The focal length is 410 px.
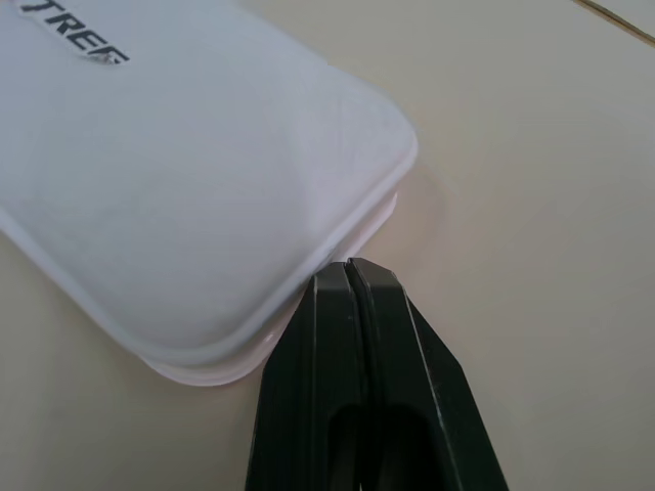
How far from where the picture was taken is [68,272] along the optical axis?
0.274 feet

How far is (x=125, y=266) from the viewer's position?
8.3 cm

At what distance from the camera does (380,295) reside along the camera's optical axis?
7.0 centimetres

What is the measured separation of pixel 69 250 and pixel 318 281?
0.054 meters

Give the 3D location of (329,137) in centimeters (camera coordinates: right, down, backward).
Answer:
(0.2, -2.8, -10.4)

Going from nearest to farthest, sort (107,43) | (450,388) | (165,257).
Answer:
(450,388)
(165,257)
(107,43)

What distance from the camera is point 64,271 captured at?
0.275 ft

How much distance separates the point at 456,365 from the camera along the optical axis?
0.063 meters

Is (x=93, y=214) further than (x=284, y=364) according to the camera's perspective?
Yes

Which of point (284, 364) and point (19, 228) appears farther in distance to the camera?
point (19, 228)

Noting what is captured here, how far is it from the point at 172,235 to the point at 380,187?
5.0 cm

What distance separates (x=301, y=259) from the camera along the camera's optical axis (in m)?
0.085

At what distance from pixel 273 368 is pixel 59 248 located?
5.7 cm

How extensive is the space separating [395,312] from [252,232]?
1.46 inches

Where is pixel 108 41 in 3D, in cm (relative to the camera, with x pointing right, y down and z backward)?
(-6.1, -5.9, -11.5)

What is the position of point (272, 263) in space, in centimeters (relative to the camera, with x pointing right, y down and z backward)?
(-1.0, 0.4, -8.5)

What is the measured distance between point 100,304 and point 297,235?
0.139 ft

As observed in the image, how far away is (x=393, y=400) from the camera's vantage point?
2.18 inches

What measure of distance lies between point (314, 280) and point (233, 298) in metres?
0.018

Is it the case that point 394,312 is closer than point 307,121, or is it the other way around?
point 394,312

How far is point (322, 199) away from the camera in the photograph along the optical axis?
0.094 meters

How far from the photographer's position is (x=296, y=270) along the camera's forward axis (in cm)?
8.4

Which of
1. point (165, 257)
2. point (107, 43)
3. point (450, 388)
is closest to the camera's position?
point (450, 388)
